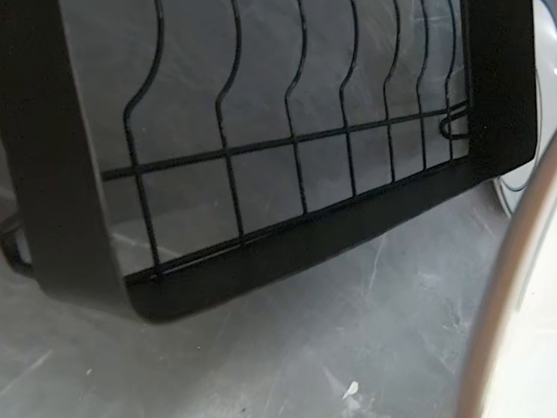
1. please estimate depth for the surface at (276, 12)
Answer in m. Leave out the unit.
0.243
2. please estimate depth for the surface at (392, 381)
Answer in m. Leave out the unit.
0.324
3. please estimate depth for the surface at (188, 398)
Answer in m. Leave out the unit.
0.224
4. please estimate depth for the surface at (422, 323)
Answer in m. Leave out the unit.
0.346
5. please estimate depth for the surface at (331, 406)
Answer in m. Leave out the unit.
0.283
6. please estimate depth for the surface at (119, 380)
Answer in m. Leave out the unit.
0.205
